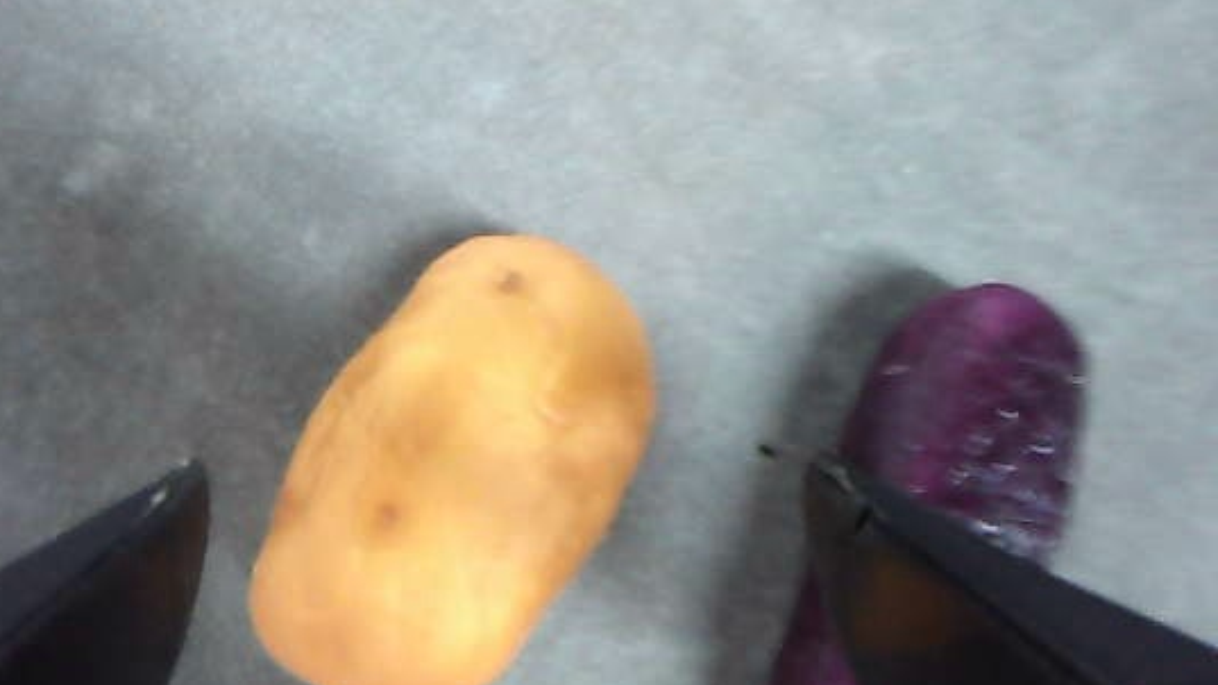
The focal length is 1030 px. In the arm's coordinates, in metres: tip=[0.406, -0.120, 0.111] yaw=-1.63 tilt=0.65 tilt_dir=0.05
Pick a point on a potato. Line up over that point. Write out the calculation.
Potato: at (459, 475)
Going straight down, the gripper lands at: (533, 516)
Offset right in the picture ≈ -0.011 m
Offset up in the picture ≈ 0.006 m
Picture right, in the arm's axes = (cos(yaw), sin(yaw)) = (cos(-1.63), sin(-1.63)) = (-0.059, -0.998)
Picture up, in the arm's axes = (-sin(yaw), cos(yaw)) = (0.998, -0.059)
Move = offset right × picture right + offset up × picture up = -0.011 × (-0.059, -0.998) + 0.006 × (0.998, -0.059) = (0.007, 0.011) m
Target = tip + move = (0.406, -0.120) + (0.007, 0.011) = (0.413, -0.109) m
Length of the move = √(0.007² + 0.011²) = 0.013 m
Lined up before moving (within 0.02 m)? 0.013 < 0.02, so yes
